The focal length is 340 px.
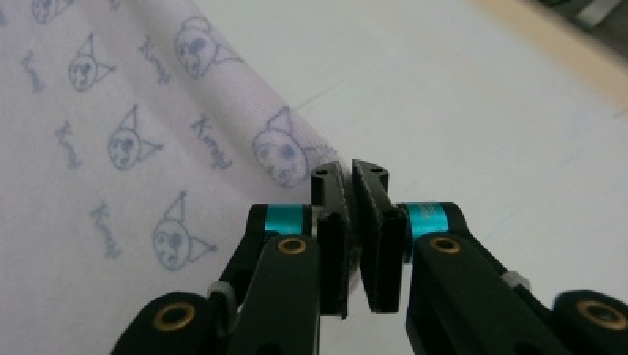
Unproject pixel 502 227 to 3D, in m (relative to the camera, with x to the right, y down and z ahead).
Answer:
(0.105, 0.028, 0.192)

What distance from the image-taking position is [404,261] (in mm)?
82

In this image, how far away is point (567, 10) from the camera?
126.7 centimetres

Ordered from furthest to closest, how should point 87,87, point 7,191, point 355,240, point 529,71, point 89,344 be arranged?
point 529,71, point 87,87, point 7,191, point 89,344, point 355,240

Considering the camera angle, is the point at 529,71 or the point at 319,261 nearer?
the point at 319,261

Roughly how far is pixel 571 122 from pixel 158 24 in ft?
0.88

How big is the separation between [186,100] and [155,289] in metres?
0.10

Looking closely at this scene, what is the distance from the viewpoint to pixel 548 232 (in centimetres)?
19.2

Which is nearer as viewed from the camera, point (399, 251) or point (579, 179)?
point (399, 251)

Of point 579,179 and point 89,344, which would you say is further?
point 579,179

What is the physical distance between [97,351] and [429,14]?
30.4 cm

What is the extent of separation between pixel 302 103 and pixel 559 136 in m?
0.17

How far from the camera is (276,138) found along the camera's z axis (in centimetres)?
16.1

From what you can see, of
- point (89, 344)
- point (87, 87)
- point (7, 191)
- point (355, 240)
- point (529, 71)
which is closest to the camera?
point (355, 240)

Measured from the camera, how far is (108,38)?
0.733ft

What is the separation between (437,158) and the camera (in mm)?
209

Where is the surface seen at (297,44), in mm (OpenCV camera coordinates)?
(-12, -95, 245)

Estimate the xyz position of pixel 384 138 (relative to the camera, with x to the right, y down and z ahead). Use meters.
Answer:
(0.044, -0.024, 0.214)

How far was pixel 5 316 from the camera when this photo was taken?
6.22 inches

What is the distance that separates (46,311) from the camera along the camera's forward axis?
0.524 ft

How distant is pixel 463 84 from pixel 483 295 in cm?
21.5

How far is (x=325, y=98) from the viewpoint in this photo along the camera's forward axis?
22.4 cm

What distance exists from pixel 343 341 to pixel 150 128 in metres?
0.15
